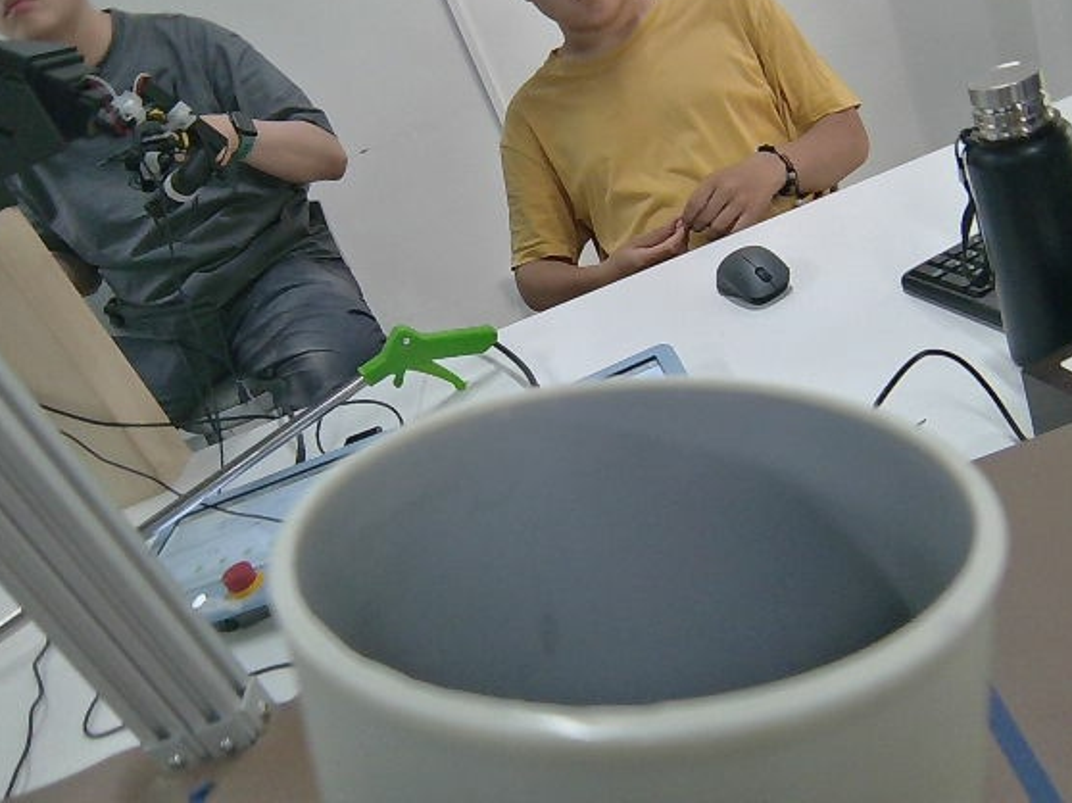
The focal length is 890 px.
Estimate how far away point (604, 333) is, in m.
1.046
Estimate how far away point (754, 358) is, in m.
0.870
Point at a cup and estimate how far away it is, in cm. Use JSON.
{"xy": [671, 590], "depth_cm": 14.9}
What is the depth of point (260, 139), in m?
1.435
